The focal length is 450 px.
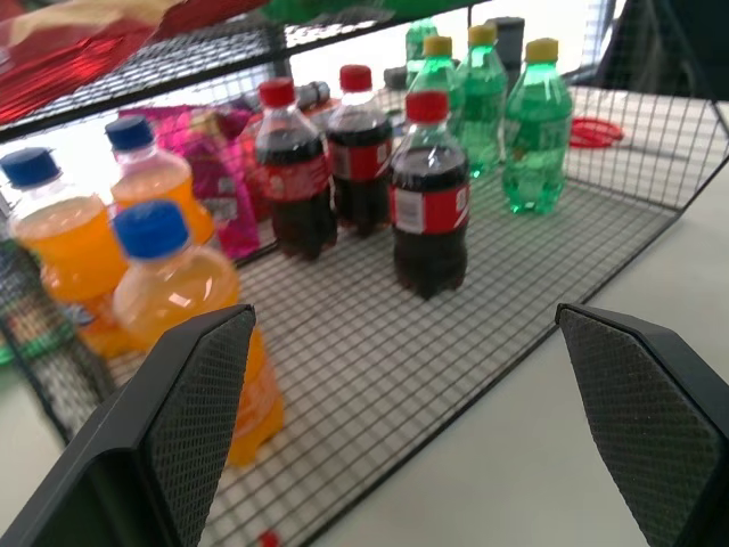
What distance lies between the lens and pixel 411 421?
0.279 meters

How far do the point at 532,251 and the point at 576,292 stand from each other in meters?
0.065

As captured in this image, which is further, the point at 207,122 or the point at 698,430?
the point at 207,122

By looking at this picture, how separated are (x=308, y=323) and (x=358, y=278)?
0.219 ft

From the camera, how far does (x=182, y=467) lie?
0.220 ft

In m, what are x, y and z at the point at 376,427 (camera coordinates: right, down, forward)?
(0.008, 0.095, 0.278)

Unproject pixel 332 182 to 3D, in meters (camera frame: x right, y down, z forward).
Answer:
(-0.029, -0.087, 0.426)

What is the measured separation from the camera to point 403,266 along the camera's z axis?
36.3cm

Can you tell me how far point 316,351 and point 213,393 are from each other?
262 millimetres

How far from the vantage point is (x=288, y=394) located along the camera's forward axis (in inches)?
12.14

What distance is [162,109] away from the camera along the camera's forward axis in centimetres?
45.0

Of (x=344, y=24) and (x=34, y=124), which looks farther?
(x=344, y=24)

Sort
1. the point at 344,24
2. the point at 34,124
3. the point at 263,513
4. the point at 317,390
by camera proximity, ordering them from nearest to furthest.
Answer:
the point at 34,124 < the point at 344,24 < the point at 263,513 < the point at 317,390

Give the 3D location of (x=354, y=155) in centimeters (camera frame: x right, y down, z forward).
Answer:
(-0.7, -10.6, 39.6)

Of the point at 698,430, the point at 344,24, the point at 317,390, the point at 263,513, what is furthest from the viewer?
the point at 317,390

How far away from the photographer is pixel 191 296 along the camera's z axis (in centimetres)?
20.7

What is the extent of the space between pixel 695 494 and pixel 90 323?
0.365 meters

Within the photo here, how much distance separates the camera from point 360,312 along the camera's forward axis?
368 mm

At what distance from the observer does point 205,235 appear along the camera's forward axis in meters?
0.353

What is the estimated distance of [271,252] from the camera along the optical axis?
17.71 inches

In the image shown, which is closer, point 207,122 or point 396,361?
point 396,361

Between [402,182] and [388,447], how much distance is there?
0.578 ft

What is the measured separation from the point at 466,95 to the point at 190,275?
1.251 ft
